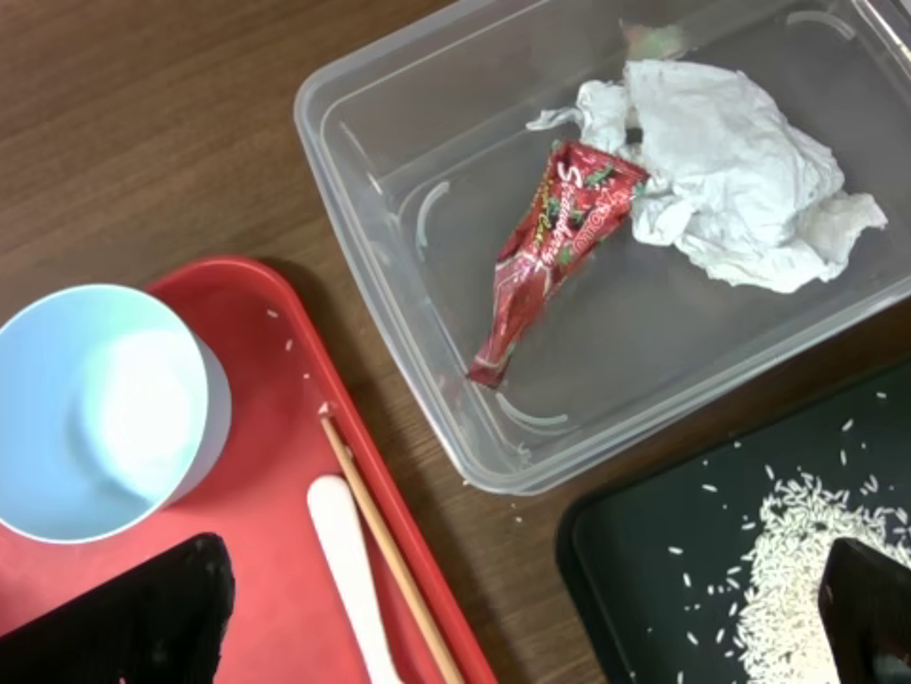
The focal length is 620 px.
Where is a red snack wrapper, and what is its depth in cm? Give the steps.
Pixel: (593, 181)
Edge pixels: (488, 384), (605, 153)
Size in the image = √((605 − 488)² + (384 − 153)²) = 259 px
Physical size ≈ 13.2 cm
Distance = focal length × physical size / size in the image = 620 × 13.2 / 259 = 31.6 cm
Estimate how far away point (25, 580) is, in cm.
31.4
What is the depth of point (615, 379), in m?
0.32
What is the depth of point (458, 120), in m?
0.32
